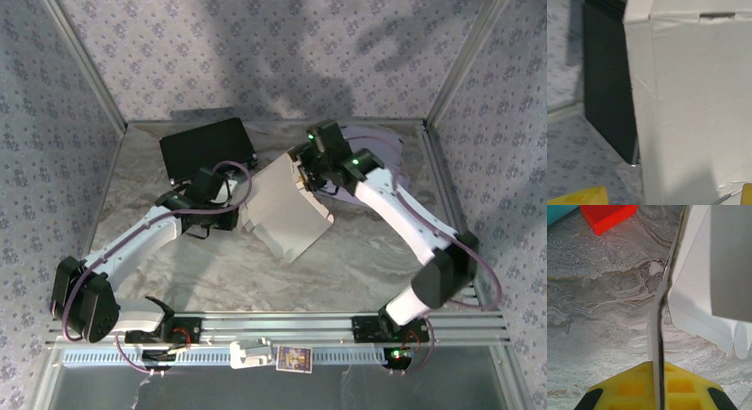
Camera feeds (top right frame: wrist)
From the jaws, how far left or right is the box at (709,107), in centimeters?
Estimate: 3.4 cm right.
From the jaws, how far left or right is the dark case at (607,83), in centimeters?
Estimate: 12.5 cm left.
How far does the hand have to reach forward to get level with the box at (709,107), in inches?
Looks like 5.2 in.
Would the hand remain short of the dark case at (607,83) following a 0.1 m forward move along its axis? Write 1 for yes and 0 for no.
1
